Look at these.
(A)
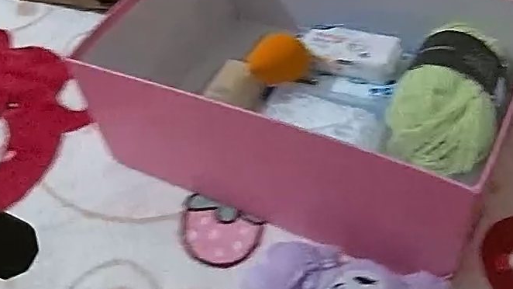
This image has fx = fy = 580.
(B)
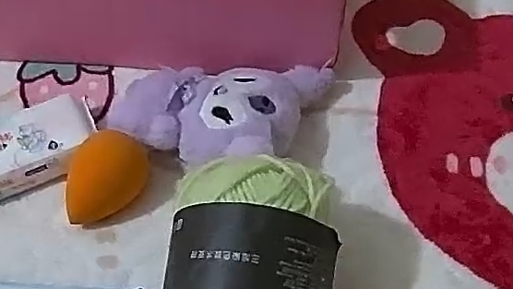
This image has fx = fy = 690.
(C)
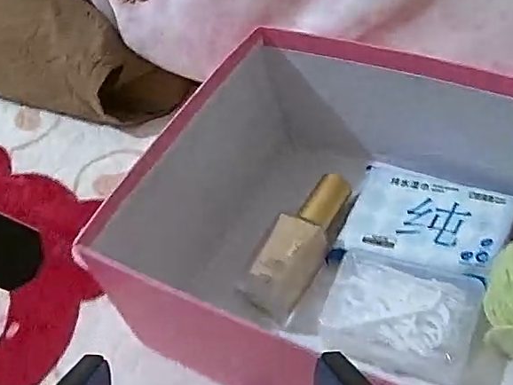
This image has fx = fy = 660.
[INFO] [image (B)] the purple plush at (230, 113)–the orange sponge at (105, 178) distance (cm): 7.0
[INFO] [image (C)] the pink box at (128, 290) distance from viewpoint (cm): 34.6
